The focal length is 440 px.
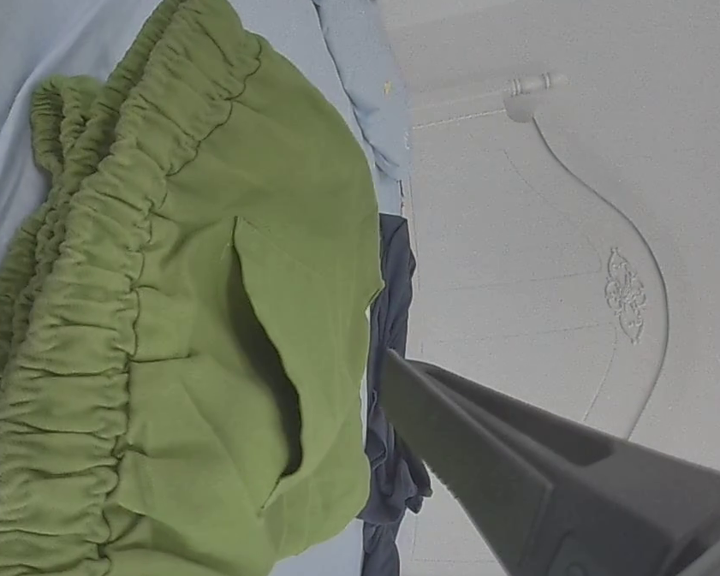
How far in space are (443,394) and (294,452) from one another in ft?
0.289

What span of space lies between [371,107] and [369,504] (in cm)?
60.3

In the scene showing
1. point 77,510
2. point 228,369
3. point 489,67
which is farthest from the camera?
point 489,67

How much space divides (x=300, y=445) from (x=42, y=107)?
14.5cm

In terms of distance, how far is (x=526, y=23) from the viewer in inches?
61.61

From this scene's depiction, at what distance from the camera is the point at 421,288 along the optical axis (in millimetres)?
1233

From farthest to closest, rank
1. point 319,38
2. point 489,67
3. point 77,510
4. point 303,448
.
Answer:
point 489,67
point 319,38
point 303,448
point 77,510

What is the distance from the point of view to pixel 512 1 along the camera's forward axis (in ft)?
5.396

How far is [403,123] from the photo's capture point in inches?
36.56

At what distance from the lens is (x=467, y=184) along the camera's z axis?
131.2 cm

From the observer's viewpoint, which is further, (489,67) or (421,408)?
(489,67)

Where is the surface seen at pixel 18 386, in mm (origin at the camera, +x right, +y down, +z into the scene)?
(-66, 25, 75)

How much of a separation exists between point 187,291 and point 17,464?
5.8 centimetres

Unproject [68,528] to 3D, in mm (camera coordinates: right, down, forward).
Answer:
(-56, 57, 82)

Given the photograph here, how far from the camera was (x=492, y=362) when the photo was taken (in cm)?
113.0

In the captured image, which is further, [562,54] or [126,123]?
[562,54]

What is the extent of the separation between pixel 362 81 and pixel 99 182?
68.1 cm

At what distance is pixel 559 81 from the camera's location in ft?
4.554

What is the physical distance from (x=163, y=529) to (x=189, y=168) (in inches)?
3.79

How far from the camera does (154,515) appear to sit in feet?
0.339

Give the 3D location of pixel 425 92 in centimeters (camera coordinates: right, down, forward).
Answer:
(25.4, -64.7, 148.5)

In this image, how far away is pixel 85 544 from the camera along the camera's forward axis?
0.085 m

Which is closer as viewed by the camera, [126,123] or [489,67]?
[126,123]
